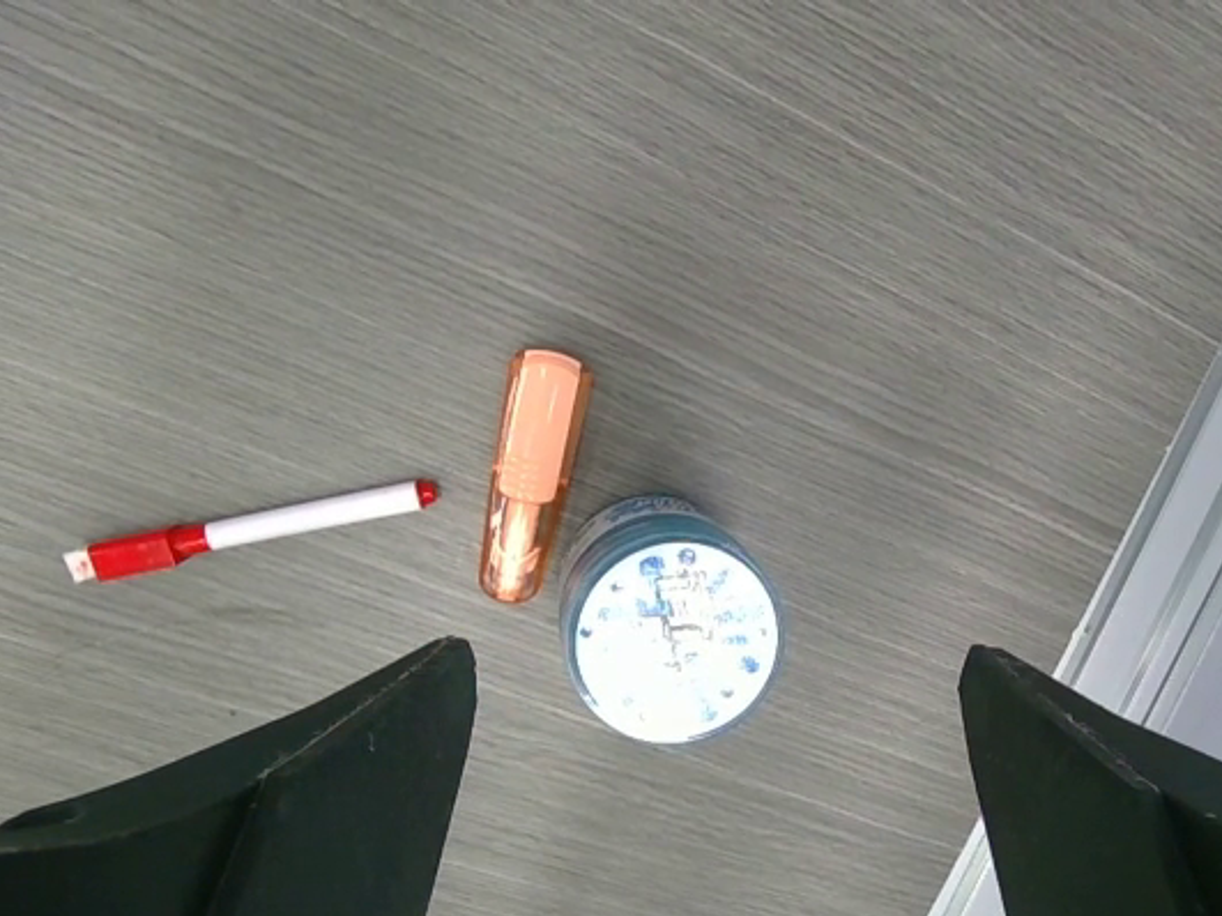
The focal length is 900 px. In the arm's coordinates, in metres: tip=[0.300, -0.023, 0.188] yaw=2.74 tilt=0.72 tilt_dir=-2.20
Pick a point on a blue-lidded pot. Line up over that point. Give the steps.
Blue-lidded pot: pixel (673, 631)
Where the gripper would land: (646, 549)
Gap right in the image ≈ 0.007 m
Gap up in the image ≈ -0.024 m
Image right, in the arm's axes = (cos(yaw), sin(yaw)) = (cos(2.74), sin(2.74)) = (-0.920, 0.391)
Image up, in the arm's axes = (-sin(yaw), cos(yaw)) = (-0.391, -0.920)
Move = gap right × image right + gap up × image up = 0.007 × (-0.920, 0.391) + (-0.024) × (-0.391, -0.920) = (0.003, 0.025) m
Goal = tip + move = (0.300, -0.023) + (0.003, 0.025) = (0.303, 0.002) m
Distance to move = √(0.003² + 0.025²) = 0.025 m
Lined up to begin with (within 0.02 m)? 0.025 ≥ 0.02, so no
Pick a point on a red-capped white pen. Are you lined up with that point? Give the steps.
Red-capped white pen: pixel (136, 553)
Where the gripper would land: (646, 549)
Gap right in the image ≈ -0.153 m
Gap up in the image ≈ -0.008 m
Image right, in the arm's axes = (cos(yaw), sin(yaw)) = (cos(2.74), sin(2.74)) = (-0.920, 0.391)
Image up, in the arm's axes = (-sin(yaw), cos(yaw)) = (-0.391, -0.920)
Move = gap right × image right + gap up × image up = -0.153 × (-0.920, 0.391) + (-0.008) × (-0.391, -0.920) = (0.144, -0.052) m
Goal = tip + move = (0.300, -0.023) + (0.144, -0.052) = (0.444, -0.075) m
Distance to move = √(0.144² + (-0.052)²) = 0.153 m
Lined up (within 0.02 m)? 0.153 ≥ 0.02, so no
